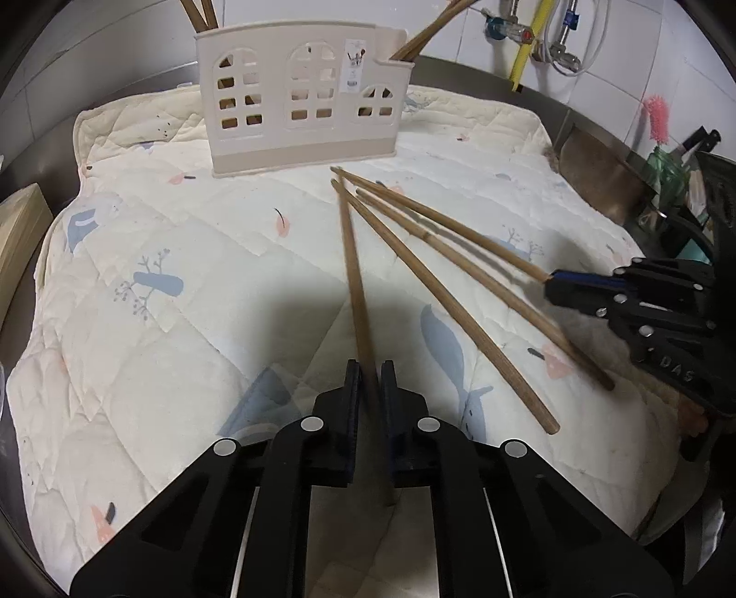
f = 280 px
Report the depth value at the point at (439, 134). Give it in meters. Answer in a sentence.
Along the camera's viewing axis, the point at (439, 134) is 0.339 m out.

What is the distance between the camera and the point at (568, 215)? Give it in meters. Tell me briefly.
The point at (568, 215) is at a depth of 0.265 m.

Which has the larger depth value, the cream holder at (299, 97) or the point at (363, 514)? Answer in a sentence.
Of the cream holder at (299, 97) and the point at (363, 514), the more remote from the camera is the cream holder at (299, 97).

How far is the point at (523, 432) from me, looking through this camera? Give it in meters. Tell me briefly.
The depth of the point at (523, 432) is 0.116 m.

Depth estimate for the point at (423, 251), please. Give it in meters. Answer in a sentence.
Looking through the camera, the point at (423, 251) is about 0.184 m away.

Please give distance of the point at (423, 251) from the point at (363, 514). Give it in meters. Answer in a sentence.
Measured in 3D, the distance from the point at (423, 251) to the point at (363, 514) is 0.156 m.

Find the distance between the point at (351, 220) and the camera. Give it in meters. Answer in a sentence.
The point at (351, 220) appears at a camera distance of 0.194 m.

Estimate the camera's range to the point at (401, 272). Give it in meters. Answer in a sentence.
The camera sees the point at (401, 272) at a depth of 0.171 m.

